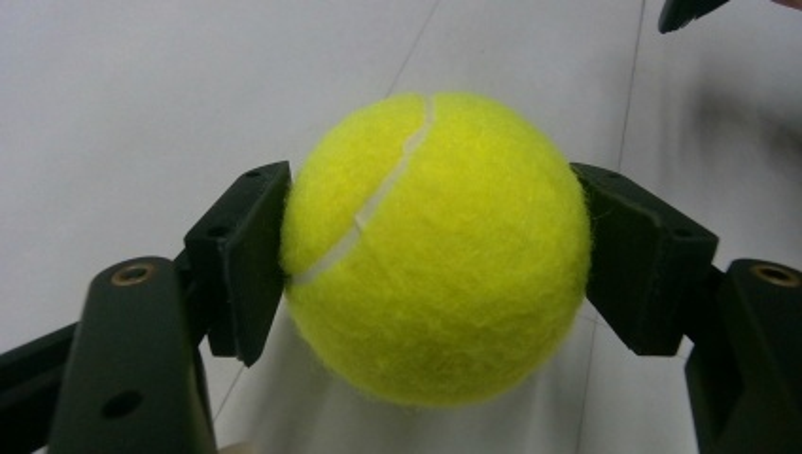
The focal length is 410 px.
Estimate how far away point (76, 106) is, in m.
0.136
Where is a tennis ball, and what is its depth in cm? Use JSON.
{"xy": [435, 231], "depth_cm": 5.7}
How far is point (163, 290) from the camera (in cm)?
6.1
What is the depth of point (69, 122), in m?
0.133
